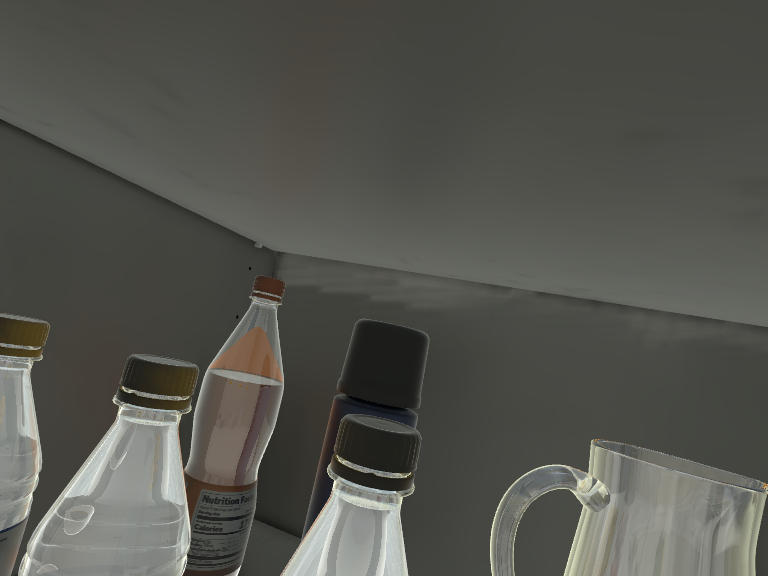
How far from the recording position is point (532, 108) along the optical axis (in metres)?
0.161

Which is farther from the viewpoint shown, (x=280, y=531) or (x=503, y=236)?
(x=280, y=531)

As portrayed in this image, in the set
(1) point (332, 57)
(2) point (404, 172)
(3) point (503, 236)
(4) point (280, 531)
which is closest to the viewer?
(1) point (332, 57)

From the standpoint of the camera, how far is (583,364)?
0.477 meters

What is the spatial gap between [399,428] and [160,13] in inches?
6.64

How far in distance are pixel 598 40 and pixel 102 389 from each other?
18.05 inches

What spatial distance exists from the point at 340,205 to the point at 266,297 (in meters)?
0.155

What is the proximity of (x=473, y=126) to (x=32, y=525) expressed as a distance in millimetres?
461

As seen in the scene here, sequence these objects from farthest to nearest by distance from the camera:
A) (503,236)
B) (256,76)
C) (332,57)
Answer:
(503,236), (256,76), (332,57)

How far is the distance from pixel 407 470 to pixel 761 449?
1.421 ft

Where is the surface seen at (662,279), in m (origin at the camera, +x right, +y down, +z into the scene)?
(0.210, -0.006, 0.340)

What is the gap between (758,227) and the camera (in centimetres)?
21.6

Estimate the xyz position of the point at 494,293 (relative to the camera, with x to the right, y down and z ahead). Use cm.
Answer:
(12.8, 0.6, 52.2)

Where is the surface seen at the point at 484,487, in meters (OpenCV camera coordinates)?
(0.108, 0.215, 0.486)

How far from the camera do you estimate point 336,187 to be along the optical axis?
29.5 centimetres

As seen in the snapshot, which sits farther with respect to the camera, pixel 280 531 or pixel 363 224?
pixel 280 531

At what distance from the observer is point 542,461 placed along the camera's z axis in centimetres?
47.2

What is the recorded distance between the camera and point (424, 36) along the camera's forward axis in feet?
0.449

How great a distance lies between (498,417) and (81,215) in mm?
443

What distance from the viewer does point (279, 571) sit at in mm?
458

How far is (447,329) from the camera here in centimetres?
53.2

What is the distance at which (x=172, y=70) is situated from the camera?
191mm

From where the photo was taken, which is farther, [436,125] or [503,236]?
[503,236]
